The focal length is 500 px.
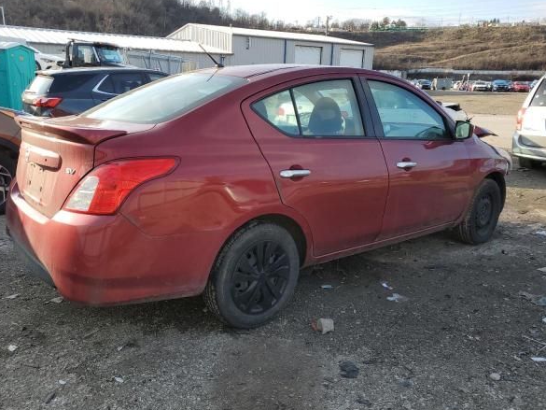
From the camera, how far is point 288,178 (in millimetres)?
3135

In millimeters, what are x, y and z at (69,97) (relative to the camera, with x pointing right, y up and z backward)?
(-3425, 1807, -8306)

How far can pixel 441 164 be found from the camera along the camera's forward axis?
166 inches

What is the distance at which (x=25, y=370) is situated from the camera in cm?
269

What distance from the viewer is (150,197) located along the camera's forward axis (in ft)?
8.51

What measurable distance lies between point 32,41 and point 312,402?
37246 millimetres

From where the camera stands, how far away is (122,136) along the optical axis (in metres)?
2.64

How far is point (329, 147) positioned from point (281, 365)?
1471 mm

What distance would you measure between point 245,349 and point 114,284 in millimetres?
897

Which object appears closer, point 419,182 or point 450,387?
point 450,387

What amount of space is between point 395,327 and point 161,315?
1.59m

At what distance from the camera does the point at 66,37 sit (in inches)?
1462

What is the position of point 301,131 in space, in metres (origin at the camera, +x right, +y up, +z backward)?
(0.19, 0.49, -3.31)

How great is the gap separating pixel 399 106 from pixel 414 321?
5.69 feet

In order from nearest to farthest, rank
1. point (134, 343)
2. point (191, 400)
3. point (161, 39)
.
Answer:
1. point (191, 400)
2. point (134, 343)
3. point (161, 39)

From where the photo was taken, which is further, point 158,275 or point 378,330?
point 378,330

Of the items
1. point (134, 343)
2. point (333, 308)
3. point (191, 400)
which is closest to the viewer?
point (191, 400)

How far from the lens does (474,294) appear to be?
12.8ft

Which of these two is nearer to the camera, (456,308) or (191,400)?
(191,400)

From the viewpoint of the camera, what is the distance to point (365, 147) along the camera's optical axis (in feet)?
11.9

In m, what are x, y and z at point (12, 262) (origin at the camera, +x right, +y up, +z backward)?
(-2.20, -0.49, -4.15)

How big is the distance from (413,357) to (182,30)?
5755 centimetres

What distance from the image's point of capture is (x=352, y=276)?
4.17 metres
